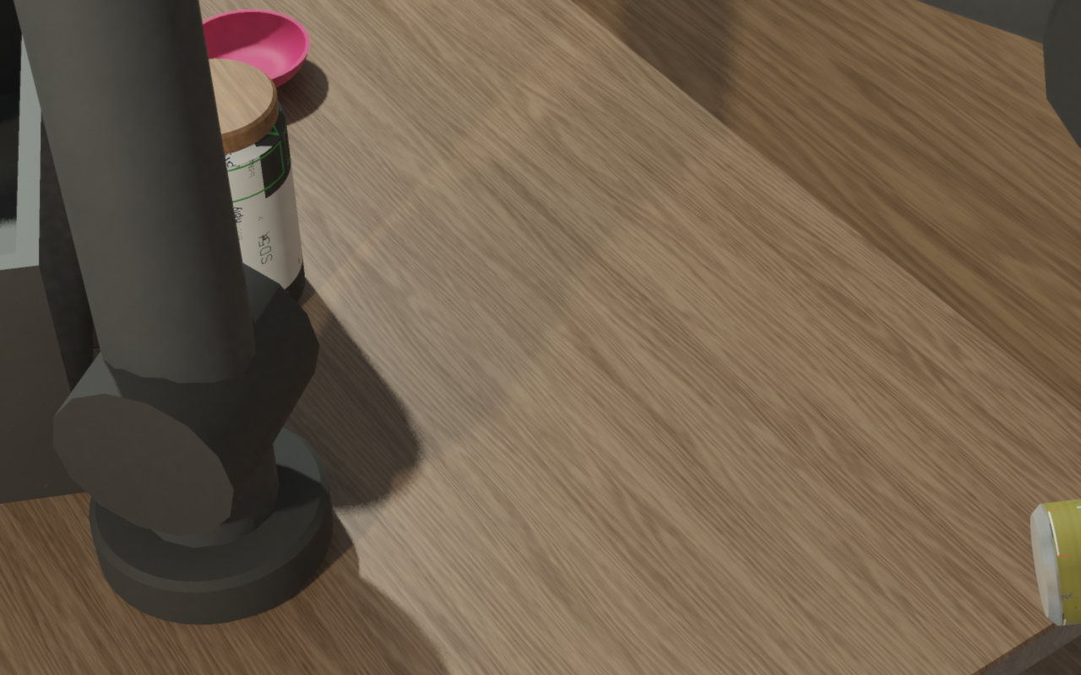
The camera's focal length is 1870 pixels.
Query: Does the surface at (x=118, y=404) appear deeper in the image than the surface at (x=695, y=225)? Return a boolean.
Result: false
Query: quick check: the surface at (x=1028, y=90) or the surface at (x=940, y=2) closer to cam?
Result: the surface at (x=940, y=2)
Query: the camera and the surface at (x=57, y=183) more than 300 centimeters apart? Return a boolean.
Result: false
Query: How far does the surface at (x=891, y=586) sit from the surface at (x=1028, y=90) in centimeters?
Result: 28.2 centimeters
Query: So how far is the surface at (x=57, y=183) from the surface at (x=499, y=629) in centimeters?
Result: 35.8 centimeters
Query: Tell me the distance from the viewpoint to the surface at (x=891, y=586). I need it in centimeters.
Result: 100.5 centimeters
